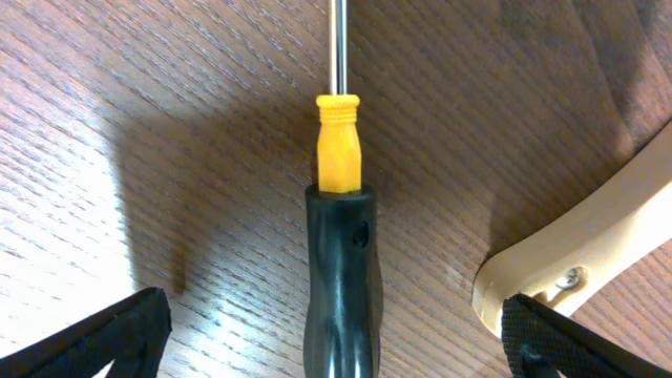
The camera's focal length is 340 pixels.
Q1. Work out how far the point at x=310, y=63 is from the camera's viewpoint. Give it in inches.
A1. The point at x=310, y=63 sits about 3.5in away.

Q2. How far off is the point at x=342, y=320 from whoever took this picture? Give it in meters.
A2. The depth is 0.090m.

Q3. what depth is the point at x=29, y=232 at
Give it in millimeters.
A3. It's 90mm away.

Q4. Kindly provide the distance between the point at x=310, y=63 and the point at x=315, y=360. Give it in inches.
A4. Approximately 3.2in.

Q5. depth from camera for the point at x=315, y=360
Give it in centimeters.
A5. Somewhere near 9.7cm.

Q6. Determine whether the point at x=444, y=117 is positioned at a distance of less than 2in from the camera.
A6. No

